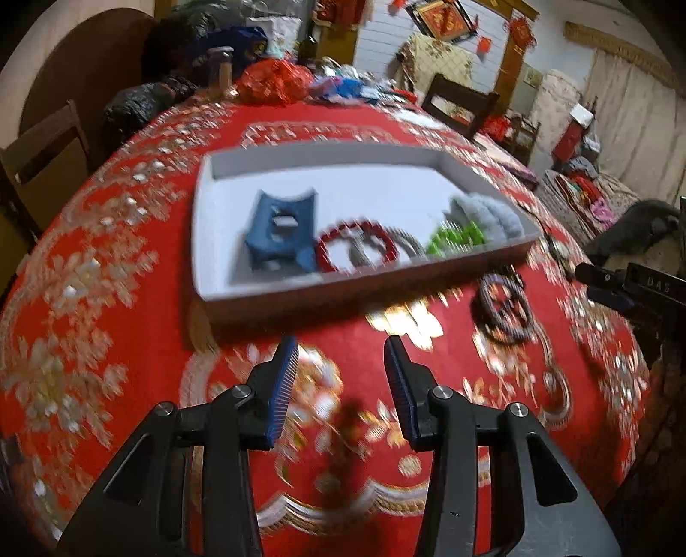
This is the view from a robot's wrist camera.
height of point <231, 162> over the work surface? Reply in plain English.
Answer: Its height is 2.0 centimetres.
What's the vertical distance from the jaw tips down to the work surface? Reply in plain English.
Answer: The tips are 2.4 centimetres up.
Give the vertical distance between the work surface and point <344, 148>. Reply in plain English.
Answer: Its height is 2.5 centimetres.
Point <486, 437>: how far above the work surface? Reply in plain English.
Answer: Its height is 7.8 centimetres.
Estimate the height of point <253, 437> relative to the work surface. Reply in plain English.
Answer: It's 6.8 centimetres up.
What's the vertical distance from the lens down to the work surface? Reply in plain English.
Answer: It's 14.5 centimetres up.
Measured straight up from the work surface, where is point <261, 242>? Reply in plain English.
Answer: It's 2.8 centimetres up.
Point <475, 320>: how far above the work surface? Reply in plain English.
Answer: Its height is 0.0 centimetres.
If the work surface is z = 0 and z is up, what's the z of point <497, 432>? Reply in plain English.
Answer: Its height is 8.0 centimetres.
